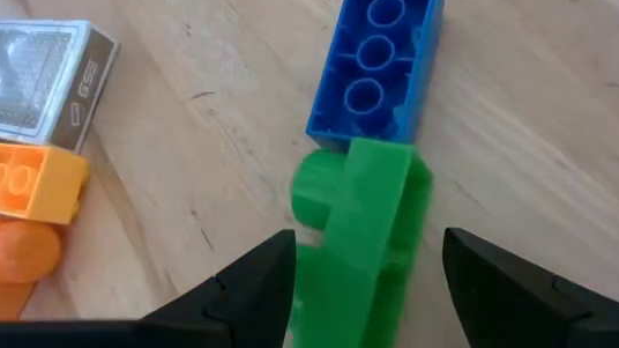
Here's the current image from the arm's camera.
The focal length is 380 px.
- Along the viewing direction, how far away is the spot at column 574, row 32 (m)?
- Approx. 0.118 metres.
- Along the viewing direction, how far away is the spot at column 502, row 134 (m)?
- Approx. 0.119 metres.
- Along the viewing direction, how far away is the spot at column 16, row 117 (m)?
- Approx. 0.188 metres.
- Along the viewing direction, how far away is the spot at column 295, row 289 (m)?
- Approx. 0.103 metres.
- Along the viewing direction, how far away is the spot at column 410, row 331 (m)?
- Approx. 0.114 metres.
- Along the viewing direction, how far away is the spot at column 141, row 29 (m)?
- Approx. 0.200 metres.
